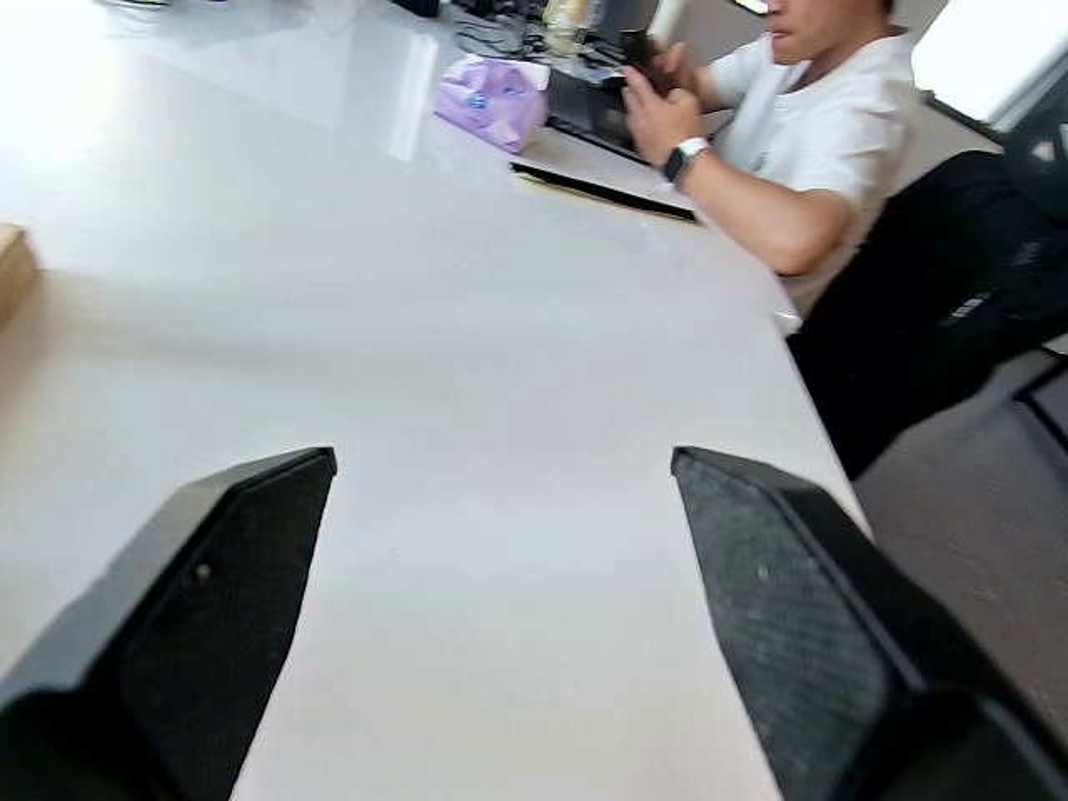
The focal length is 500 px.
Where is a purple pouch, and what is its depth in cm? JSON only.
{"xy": [488, 95], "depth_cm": 55.8}
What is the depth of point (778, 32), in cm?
69.1
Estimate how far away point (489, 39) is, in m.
0.868
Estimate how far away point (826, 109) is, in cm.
66.7
